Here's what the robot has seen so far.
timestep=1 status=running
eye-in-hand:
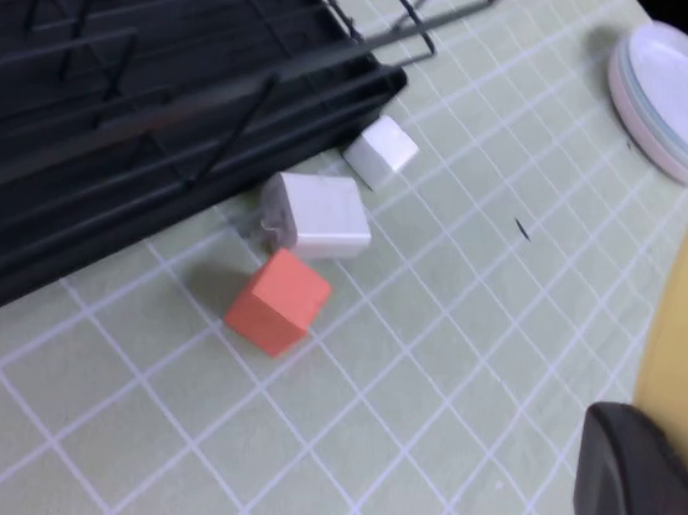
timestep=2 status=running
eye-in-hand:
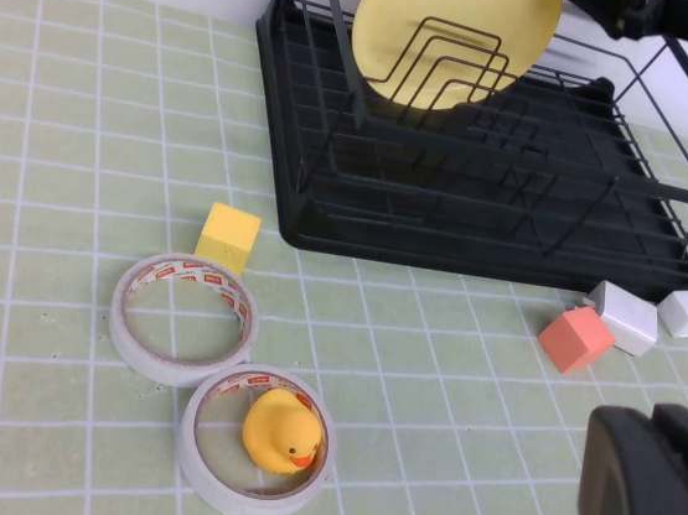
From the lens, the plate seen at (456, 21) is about 70 cm away.
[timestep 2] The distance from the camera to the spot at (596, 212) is 75 cm.
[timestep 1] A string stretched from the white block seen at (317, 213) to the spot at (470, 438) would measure 16 cm.
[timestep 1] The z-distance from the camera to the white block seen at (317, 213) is 42 cm.
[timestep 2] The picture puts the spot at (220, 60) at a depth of 69 cm.
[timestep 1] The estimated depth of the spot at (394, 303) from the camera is 46 cm.
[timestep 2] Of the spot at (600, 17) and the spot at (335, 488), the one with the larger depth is the spot at (600, 17).
